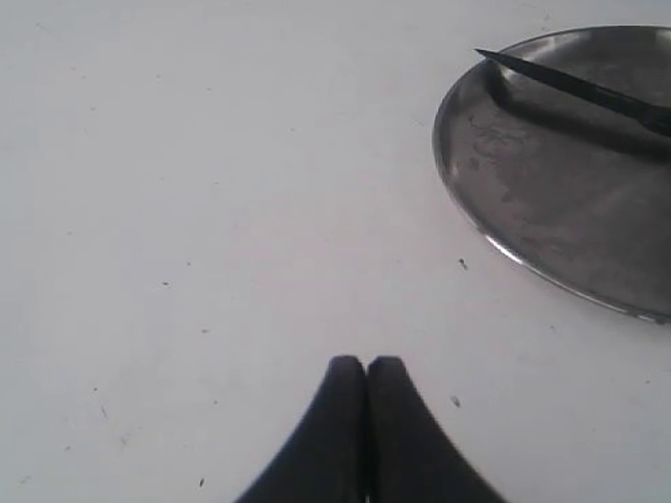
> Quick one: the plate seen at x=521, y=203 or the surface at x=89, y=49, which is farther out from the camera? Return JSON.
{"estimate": "surface at x=89, y=49"}
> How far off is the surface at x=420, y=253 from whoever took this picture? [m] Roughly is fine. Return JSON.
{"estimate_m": 0.29}
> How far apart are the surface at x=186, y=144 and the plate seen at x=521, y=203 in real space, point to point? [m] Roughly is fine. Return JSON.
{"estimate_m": 0.18}
